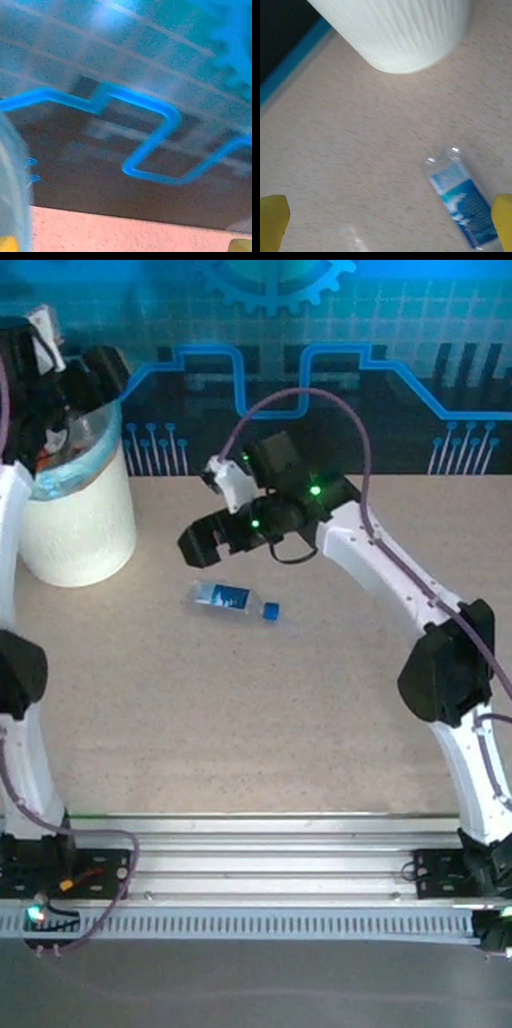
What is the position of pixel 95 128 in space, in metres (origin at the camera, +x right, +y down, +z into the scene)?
(-0.038, 0.004, 0.372)

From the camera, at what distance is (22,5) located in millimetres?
245

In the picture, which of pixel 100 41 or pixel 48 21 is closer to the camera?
pixel 48 21

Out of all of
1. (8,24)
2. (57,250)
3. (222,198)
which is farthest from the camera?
(222,198)

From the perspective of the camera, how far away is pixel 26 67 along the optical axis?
29.0cm

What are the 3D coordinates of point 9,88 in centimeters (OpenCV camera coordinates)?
(-12.0, -3.8, 30.7)

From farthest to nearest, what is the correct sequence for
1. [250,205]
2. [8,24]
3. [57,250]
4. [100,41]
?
[250,205], [57,250], [100,41], [8,24]

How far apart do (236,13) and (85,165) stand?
10.73 inches

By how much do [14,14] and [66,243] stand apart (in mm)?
377

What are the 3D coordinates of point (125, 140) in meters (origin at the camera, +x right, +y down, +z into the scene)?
(-0.001, 0.019, 0.398)

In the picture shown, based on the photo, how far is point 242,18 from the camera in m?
0.281

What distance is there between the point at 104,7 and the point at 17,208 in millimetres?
175

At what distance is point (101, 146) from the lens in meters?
0.401

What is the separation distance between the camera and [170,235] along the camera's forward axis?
620 millimetres

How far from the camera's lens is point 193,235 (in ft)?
2.154

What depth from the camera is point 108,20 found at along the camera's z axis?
0.265 m

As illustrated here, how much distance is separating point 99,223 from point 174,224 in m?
0.188

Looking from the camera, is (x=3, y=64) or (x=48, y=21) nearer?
(x=48, y=21)

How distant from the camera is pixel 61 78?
306mm

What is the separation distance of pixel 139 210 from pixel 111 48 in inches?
14.64

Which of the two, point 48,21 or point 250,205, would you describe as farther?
point 250,205

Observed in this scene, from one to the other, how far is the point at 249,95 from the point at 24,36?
10.23 inches

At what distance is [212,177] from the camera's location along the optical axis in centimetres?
50.6
